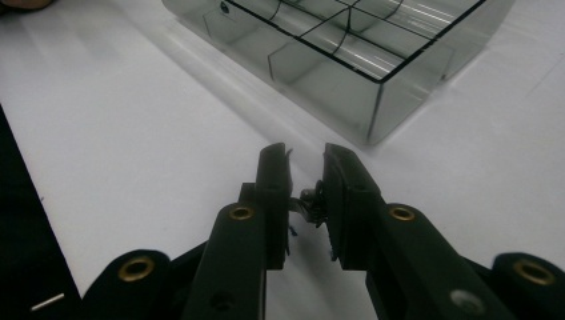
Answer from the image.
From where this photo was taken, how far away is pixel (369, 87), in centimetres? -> 9.8 centimetres
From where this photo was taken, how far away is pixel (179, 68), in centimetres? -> 18.2 centimetres
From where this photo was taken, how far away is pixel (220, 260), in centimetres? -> 5.5 centimetres
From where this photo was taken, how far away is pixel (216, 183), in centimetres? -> 13.1 centimetres
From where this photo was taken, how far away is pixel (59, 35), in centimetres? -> 21.9 centimetres
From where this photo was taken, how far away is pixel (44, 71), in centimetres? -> 19.4 centimetres
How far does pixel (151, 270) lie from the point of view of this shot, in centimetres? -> 5.8 centimetres
